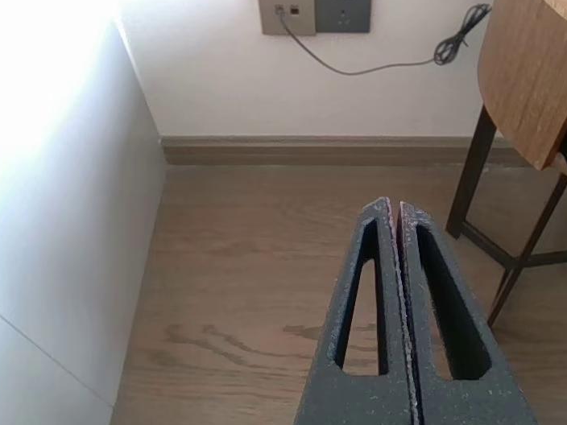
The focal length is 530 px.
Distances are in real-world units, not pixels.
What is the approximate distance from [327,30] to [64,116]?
16.32 inches

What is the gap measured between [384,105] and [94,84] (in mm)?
498

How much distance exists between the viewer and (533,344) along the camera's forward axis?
829 mm

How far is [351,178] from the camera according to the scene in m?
1.09

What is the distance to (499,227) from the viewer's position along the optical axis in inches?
38.48

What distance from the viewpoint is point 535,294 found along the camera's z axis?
0.88 m

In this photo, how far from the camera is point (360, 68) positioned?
0.92 meters

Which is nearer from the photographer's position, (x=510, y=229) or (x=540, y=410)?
(x=540, y=410)

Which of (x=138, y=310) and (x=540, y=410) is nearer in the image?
(x=540, y=410)

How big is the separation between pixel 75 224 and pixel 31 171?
0.379 ft

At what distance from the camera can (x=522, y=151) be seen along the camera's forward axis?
0.54 meters

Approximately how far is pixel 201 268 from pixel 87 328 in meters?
0.26

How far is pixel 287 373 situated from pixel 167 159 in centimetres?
52.5

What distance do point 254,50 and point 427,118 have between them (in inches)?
13.98

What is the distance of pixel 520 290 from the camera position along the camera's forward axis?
89.1cm

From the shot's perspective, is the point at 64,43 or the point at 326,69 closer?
the point at 64,43

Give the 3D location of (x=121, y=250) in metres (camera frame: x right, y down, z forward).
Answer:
(-0.262, 0.063, 0.885)

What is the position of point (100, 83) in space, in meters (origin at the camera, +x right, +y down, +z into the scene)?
(-0.268, -0.190, 0.818)

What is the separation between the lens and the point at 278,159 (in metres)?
1.11

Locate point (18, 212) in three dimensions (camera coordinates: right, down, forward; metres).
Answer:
(-0.290, 0.000, 0.616)

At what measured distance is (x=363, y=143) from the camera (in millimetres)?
1069
